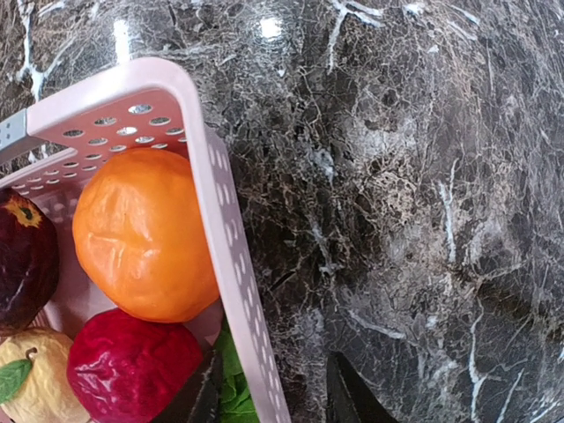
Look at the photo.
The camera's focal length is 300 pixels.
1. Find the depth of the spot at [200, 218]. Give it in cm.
Estimated at 11.3 cm.
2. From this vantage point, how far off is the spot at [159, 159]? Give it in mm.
Roughly 116 mm from the viewpoint.
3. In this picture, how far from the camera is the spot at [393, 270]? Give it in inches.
6.3 in or so.
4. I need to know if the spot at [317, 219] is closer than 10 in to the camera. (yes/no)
yes
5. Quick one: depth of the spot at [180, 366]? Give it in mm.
Estimated at 120 mm.
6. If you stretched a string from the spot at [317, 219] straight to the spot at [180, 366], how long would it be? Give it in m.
Roughly 0.101 m.
